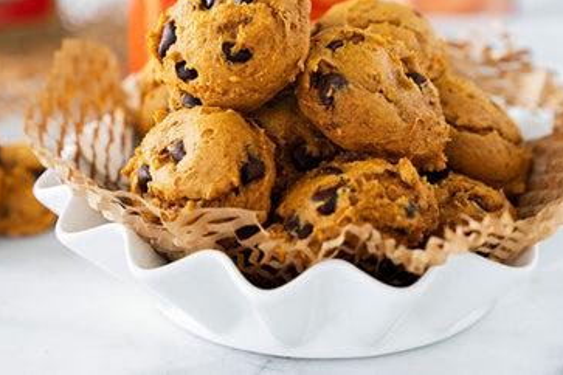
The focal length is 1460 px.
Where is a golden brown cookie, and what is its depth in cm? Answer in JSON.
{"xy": [362, 202], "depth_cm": 52.9}
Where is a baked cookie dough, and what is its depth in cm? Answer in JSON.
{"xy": [233, 41], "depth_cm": 53.9}
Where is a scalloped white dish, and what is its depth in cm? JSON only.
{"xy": [304, 301], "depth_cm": 51.3}
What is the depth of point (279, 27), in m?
0.54
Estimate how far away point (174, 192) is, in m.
0.54
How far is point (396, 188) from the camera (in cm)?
53.5
